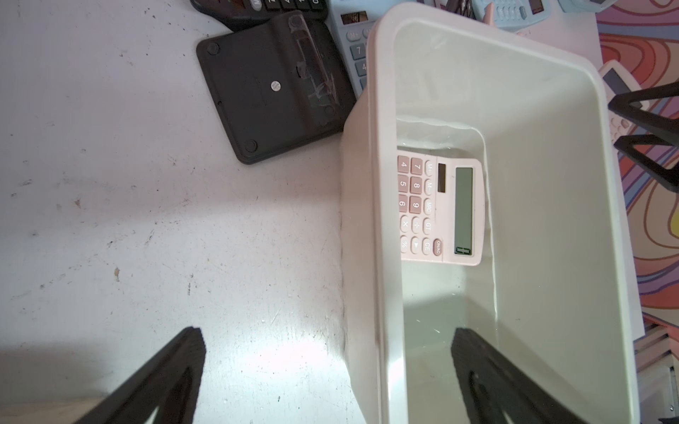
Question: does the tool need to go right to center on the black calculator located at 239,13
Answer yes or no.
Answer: No

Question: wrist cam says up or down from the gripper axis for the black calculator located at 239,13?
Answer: up

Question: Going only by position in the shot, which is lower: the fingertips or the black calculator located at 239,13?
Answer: The fingertips

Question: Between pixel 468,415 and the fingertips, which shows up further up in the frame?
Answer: The fingertips

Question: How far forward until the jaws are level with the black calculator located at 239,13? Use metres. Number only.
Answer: 0.218

